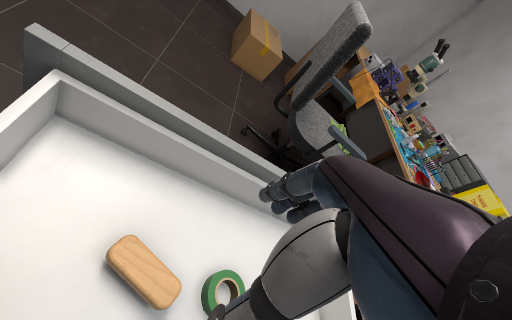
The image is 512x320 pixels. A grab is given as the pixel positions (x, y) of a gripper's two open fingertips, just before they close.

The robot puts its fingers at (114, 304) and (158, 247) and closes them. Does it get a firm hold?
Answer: Yes

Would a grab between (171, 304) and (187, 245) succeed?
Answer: No

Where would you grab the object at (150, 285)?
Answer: [[118, 296], [158, 255]]

